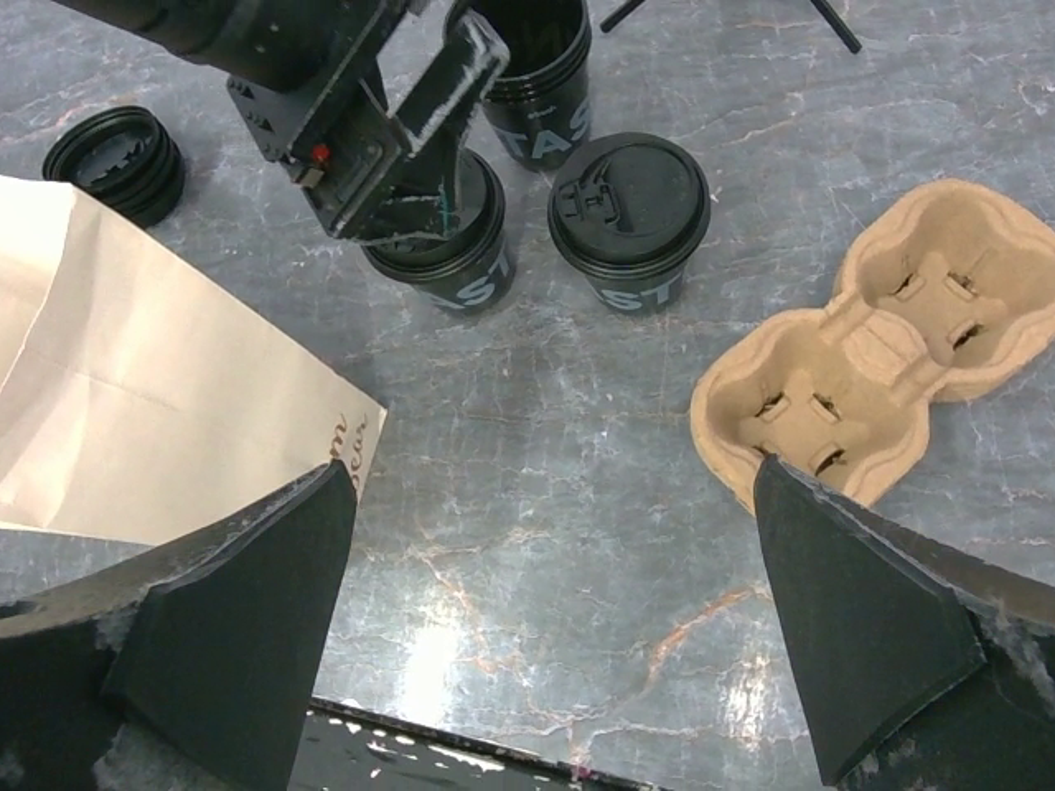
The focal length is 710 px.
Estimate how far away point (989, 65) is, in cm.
48.7
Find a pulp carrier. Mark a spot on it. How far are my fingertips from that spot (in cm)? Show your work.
Where the fingertips would meet: at (552, 478), depth ≈ 15.0 cm
Pulp carrier: at (887, 338), depth ≈ 36.7 cm
Ahead = object depth − fingertip depth = 36.7 − 15.0 = 21.7 cm
Right of the fingertips ≈ 17.1 cm
Down from the fingertips ≈ -4.7 cm
Distance = √(ahead² + right² + down²) = √(21.7² + 17.1² + (-4.7)²) = 28.0 cm
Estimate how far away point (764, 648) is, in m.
0.402
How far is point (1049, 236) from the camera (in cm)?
36.7
